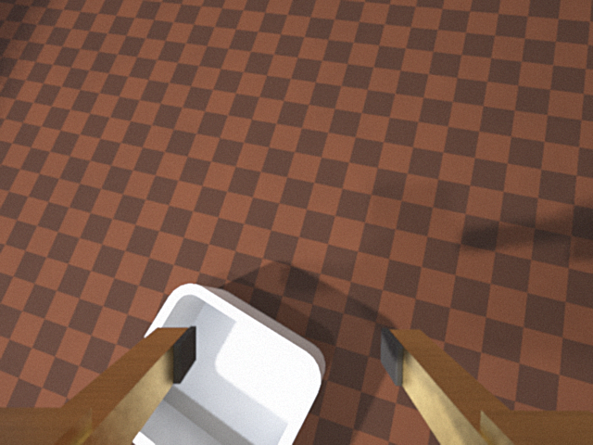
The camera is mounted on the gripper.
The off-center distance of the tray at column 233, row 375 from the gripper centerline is 4 centimeters left.
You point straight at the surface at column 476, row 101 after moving 15 centimeters right and 14 centimeters up.
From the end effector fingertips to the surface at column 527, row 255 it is 20 centimeters.
